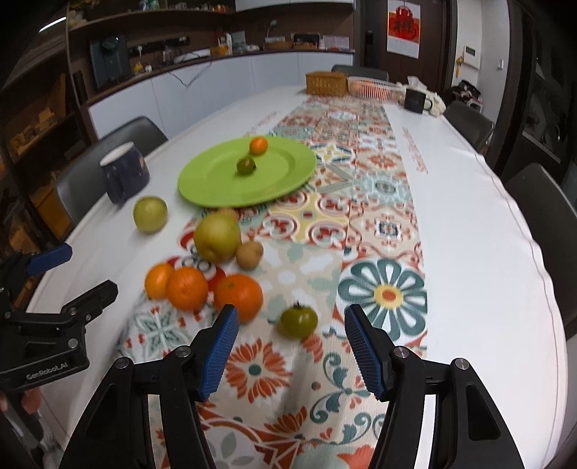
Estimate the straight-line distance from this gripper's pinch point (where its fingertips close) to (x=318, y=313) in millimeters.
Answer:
64

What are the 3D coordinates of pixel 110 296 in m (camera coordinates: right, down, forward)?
(-0.134, 0.035, 0.121)

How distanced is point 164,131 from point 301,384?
129.8 cm

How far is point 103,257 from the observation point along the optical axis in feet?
0.774

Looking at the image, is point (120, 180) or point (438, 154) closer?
point (120, 180)

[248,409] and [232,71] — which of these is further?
[232,71]

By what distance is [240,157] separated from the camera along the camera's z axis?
1.203ft

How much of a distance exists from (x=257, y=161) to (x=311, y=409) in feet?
1.152

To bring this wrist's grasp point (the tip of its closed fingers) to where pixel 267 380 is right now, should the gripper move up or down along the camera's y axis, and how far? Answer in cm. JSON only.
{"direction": "down", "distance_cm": 6.5}

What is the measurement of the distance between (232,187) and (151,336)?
22.3 centimetres

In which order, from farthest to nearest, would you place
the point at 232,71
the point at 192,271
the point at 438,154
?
the point at 232,71 > the point at 438,154 > the point at 192,271

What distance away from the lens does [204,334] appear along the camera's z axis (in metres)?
0.086

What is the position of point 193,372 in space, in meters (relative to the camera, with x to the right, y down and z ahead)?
(-0.035, 0.044, 0.065)

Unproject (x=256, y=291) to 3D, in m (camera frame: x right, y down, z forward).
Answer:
(-0.028, 0.034, 0.172)

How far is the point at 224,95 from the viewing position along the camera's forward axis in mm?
1293

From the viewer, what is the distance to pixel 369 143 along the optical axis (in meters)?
0.412

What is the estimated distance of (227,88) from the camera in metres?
1.295

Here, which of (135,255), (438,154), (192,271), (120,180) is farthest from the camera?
(438,154)

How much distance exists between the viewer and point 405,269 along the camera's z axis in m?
0.210

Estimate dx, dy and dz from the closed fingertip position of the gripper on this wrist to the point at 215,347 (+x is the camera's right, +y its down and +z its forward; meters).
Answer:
(-0.031, 0.003, -0.050)

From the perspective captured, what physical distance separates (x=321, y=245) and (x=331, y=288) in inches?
2.04

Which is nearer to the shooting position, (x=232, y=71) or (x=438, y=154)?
(x=438, y=154)

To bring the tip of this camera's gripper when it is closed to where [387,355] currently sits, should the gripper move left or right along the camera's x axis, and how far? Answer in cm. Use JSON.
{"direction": "right", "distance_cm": 3.5}

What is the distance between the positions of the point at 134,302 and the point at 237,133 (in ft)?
1.421

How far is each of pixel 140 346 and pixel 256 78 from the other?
2.174 metres

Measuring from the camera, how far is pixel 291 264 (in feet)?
0.725

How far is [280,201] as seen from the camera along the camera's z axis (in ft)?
0.934
